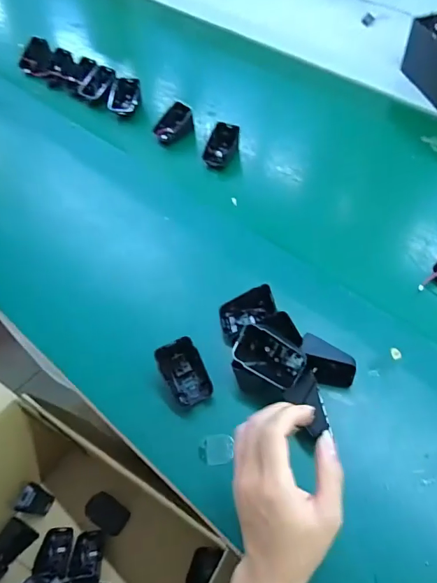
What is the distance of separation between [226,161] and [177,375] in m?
0.363

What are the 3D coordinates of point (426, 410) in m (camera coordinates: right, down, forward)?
(0.219, 0.126, 0.423)

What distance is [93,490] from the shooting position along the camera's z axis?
71.1 centimetres

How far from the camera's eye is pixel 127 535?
67.7 centimetres

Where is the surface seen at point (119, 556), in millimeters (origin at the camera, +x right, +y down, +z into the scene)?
(-153, 417, 661)

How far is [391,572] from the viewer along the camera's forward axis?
15.09 inches

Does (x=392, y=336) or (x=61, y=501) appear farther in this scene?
(x=61, y=501)

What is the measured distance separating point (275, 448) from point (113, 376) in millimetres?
348

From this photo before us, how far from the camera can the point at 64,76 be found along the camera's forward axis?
814 mm

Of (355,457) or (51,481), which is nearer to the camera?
(355,457)

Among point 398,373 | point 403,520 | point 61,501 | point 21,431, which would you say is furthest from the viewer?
point 61,501

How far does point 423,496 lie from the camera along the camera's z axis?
0.391 m

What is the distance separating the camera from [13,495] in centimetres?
66.8

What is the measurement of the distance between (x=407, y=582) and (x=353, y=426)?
14.9 cm

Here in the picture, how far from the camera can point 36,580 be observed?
2.090ft

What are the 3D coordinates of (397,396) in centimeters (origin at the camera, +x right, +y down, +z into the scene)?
(19.2, 11.3, 43.5)

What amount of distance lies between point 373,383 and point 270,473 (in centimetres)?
20.0

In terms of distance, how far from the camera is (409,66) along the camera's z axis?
762 mm

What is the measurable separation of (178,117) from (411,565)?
2.239ft

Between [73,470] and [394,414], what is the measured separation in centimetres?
54.5

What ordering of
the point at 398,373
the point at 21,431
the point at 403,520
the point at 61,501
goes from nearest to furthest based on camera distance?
1. the point at 403,520
2. the point at 398,373
3. the point at 21,431
4. the point at 61,501

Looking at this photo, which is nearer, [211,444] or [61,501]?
[211,444]

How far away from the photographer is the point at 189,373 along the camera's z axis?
0.475 metres
